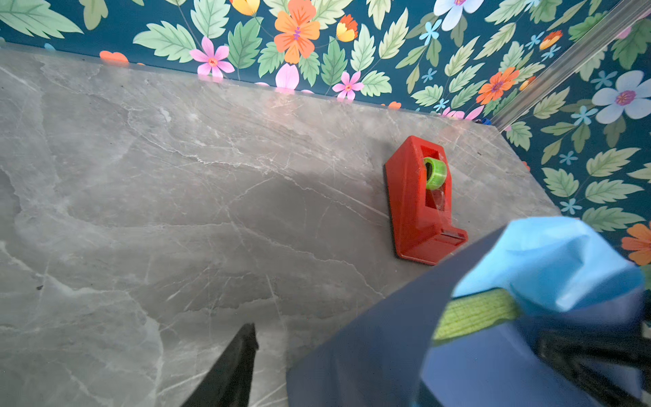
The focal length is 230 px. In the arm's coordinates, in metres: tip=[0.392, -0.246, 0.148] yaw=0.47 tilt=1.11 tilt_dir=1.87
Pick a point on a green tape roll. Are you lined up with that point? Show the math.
Green tape roll: pixel (437, 168)
Spot straight below the gripper: (261, 360)
Error right in the picture ≈ 0.184 m
Error up in the picture ≈ 0.186 m
Picture right, in the arm's axes = (cos(yaw), sin(yaw)) = (cos(0.47), sin(0.47)) = (0.892, 0.453)
Picture up, in the arm's axes = (-sin(yaw), cos(yaw)) = (-0.453, 0.892)
Move = error right × picture right + error up × picture up = 0.184 × (0.892, 0.453) + 0.186 × (-0.453, 0.892) = (0.080, 0.249) m
New position = tip + move = (0.392, -0.246) + (0.080, 0.249) = (0.472, 0.003) m
Length of the move = √(0.080² + 0.249²) = 0.262 m
Lined up (within 0.02 m)? 0.262 ≥ 0.02, so no
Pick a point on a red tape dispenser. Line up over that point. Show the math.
Red tape dispenser: pixel (419, 178)
Spot straight below the gripper: (261, 360)
Error right in the picture ≈ 0.165 m
Error up in the picture ≈ 0.177 m
Picture right, in the arm's axes = (cos(yaw), sin(yaw)) = (cos(0.47), sin(0.47)) = (0.892, 0.453)
Picture up, in the arm's axes = (-sin(yaw), cos(yaw)) = (-0.453, 0.892)
Move = error right × picture right + error up × picture up = 0.165 × (0.892, 0.453) + 0.177 × (-0.453, 0.892) = (0.067, 0.233) m
New position = tip + move = (0.392, -0.246) + (0.067, 0.233) = (0.459, -0.013) m
Length of the move = √(0.067² + 0.233²) = 0.242 m
Lined up to begin with (within 0.02 m)? 0.242 ≥ 0.02, so no
